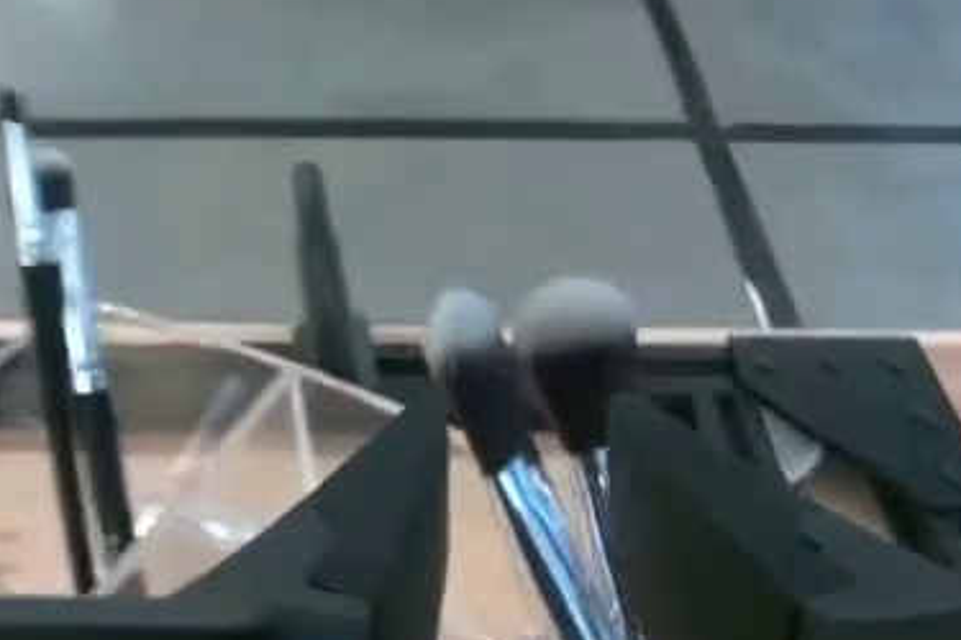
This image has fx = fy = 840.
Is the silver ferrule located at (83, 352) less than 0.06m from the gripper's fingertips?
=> no
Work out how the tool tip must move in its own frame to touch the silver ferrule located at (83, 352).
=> 0.091m left, then 0.023m down, then 0.069m forward
